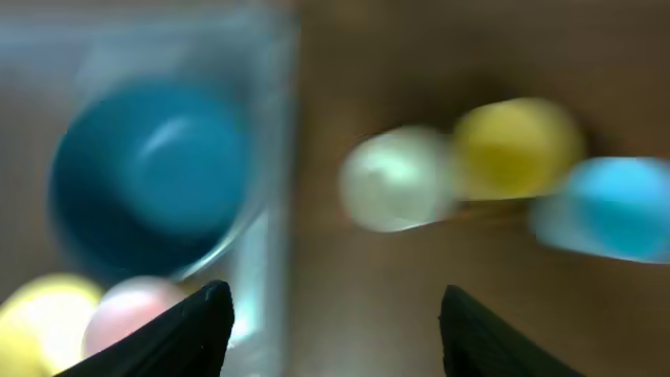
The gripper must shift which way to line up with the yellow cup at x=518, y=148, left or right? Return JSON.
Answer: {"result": "right"}
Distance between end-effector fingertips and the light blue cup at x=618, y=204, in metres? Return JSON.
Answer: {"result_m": 0.269}
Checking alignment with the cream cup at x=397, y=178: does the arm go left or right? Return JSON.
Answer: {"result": "right"}
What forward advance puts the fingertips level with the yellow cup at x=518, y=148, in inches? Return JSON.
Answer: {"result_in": 7.4}
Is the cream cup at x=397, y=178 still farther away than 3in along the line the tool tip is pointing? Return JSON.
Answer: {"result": true}
